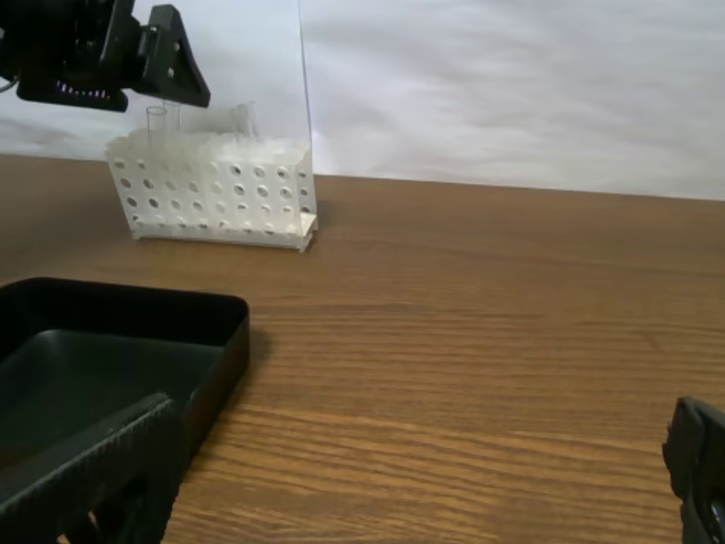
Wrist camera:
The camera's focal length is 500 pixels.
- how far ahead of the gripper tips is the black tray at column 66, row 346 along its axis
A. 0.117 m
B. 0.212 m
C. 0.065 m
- B.
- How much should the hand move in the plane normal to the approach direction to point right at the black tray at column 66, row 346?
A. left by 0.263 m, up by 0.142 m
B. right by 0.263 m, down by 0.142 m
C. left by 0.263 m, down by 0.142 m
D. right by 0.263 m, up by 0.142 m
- C.
